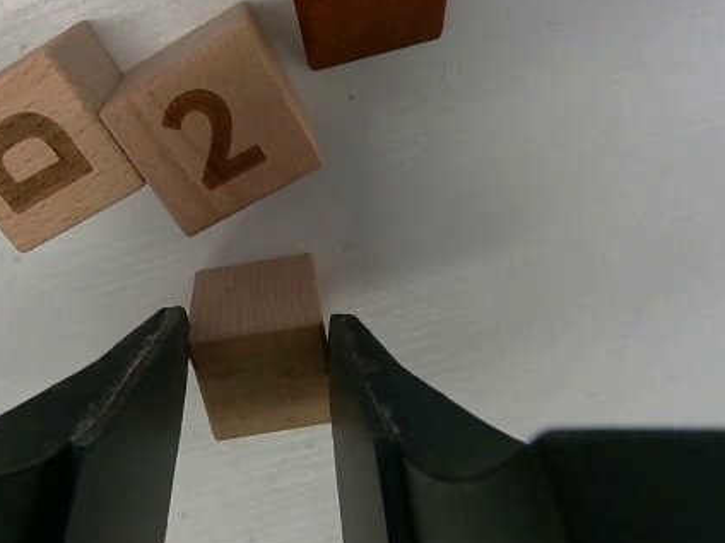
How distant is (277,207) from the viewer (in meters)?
0.16

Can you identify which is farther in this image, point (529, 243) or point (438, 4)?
point (529, 243)

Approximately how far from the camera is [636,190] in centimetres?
17.1

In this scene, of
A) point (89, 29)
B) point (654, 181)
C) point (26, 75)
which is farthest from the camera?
point (654, 181)

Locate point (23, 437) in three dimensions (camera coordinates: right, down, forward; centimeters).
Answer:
(-4.0, 2.0, 7.5)

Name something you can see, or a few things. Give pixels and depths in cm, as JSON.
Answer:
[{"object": "plain tan wood block", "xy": [259, 350], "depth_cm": 14.1}]

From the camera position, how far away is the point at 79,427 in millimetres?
80

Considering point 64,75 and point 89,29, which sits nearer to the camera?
point 64,75

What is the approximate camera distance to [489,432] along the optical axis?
0.279 feet

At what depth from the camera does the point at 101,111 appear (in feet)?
0.37

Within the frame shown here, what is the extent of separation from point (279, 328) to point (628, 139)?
0.09m

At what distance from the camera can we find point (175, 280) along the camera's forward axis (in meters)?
0.16

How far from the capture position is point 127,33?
133 millimetres

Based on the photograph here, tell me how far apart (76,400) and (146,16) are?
83 mm

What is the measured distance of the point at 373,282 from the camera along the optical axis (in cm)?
17.3

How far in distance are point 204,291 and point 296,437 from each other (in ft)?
0.21

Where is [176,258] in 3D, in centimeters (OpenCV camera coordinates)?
(-4.6, -0.3, 16.1)

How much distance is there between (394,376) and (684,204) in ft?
0.35
